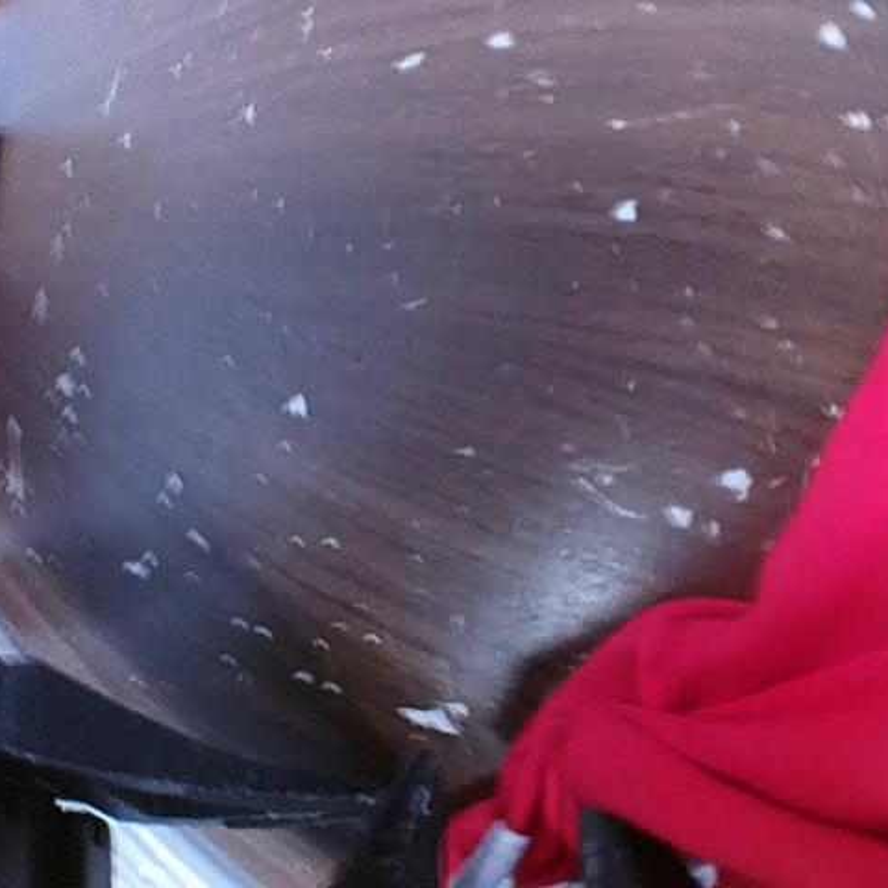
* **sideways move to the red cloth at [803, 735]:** 0.036 m to the right.
